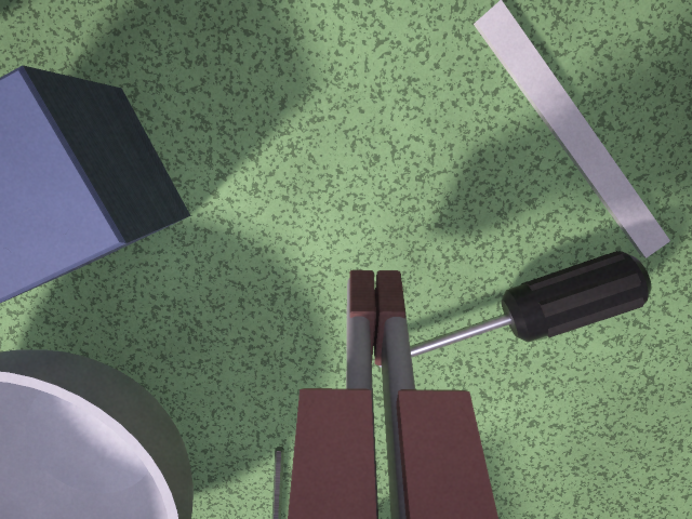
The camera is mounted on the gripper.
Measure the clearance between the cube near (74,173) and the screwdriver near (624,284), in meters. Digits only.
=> 0.09
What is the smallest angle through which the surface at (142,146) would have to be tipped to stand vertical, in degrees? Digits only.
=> 0
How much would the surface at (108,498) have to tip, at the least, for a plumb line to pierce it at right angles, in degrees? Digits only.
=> 37
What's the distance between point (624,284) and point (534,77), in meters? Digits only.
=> 0.08
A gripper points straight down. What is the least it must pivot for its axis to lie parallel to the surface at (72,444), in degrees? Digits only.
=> 90
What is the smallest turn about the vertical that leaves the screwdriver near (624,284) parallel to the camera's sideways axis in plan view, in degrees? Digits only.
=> 21
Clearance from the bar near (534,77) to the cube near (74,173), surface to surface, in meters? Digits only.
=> 0.12
